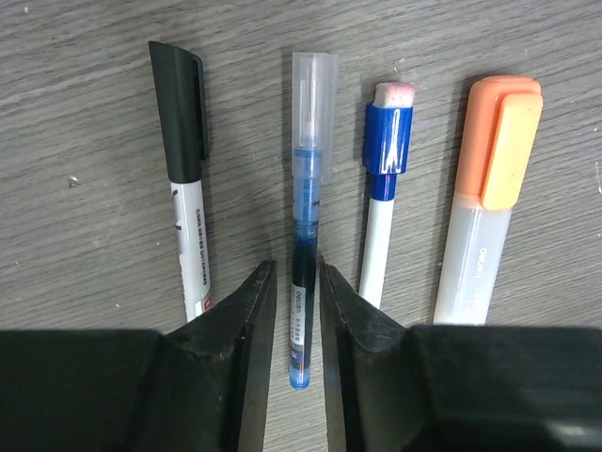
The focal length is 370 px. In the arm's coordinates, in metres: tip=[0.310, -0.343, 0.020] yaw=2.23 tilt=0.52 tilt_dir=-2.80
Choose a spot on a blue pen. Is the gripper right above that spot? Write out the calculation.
Blue pen: pixel (314, 70)
Where the gripper would land: (295, 269)
Offset right in the image ≈ 0.005 m
Offset up in the image ≈ 0.075 m
Image right, in the arm's axes = (cos(yaw), sin(yaw)) = (cos(2.23), sin(2.23)) = (-0.612, 0.790)
Image up, in the arm's axes = (-sin(yaw), cos(yaw)) = (-0.790, -0.612)
Move = offset right * image right + offset up * image up = 0.005 * (-0.612, 0.790) + 0.075 * (-0.790, -0.612) = (-0.062, -0.042) m
Target = tip + move = (0.310, -0.343) + (-0.062, -0.042) = (0.248, -0.385) m
Distance to move = sqrt((-0.062)^2 + (-0.042)^2) = 0.075 m
Lined up (within 0.02 m)? 0.075 >= 0.02, so no
